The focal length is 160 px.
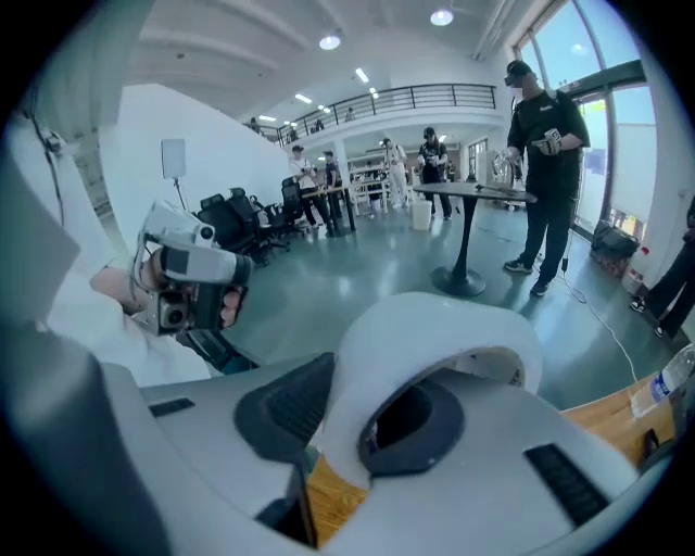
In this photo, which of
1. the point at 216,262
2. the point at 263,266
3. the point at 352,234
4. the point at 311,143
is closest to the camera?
the point at 216,262

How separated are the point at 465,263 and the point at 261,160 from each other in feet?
15.594

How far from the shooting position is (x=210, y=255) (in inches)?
4.44

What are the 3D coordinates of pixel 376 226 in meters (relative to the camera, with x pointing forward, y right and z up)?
(2.841, 0.484, 0.855)

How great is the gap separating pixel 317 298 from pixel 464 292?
123.4 centimetres

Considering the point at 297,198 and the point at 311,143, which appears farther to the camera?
the point at 311,143

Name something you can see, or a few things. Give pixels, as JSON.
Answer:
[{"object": "roll", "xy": [434, 349]}]

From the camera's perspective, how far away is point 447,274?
53.62 inches

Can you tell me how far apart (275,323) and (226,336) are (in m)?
0.492

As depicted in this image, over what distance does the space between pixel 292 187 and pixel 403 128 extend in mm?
4414

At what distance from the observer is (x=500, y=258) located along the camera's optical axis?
1425mm

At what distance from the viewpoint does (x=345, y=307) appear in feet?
4.174

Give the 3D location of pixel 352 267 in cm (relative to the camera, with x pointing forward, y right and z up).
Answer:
(177.8, 3.5, 7.1)

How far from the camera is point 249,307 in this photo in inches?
58.31

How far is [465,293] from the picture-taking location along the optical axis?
3.703 ft

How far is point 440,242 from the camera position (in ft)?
6.365

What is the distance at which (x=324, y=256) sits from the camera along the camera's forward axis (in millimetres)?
2142

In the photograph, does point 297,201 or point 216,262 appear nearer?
point 216,262
